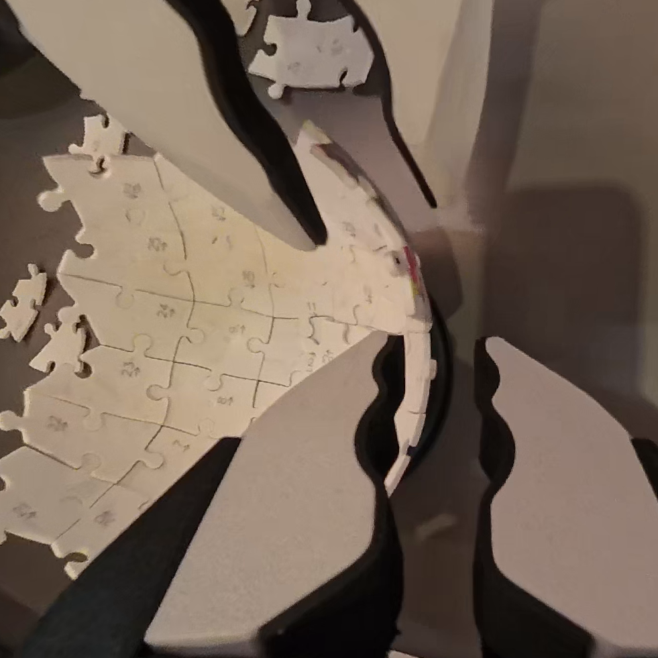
**Question:** Which object lies further away from the lens, pixel 349,37 or pixel 618,186?
A. pixel 618,186
B. pixel 349,37
**Answer:** B.

**Question:** Which one is less deep in the scene, pixel 525,646 or pixel 255,64?
A. pixel 525,646
B. pixel 255,64
**Answer:** A.

**Question:** In three-dimensional space, how far apart are pixel 279,205 and pixel 618,186?
A. 7.0cm
B. 4.5cm
C. 10.9cm
**Answer:** C.

**Question:** nearer the camera? pixel 648,472 or pixel 279,205
A. pixel 648,472
B. pixel 279,205
**Answer:** A.

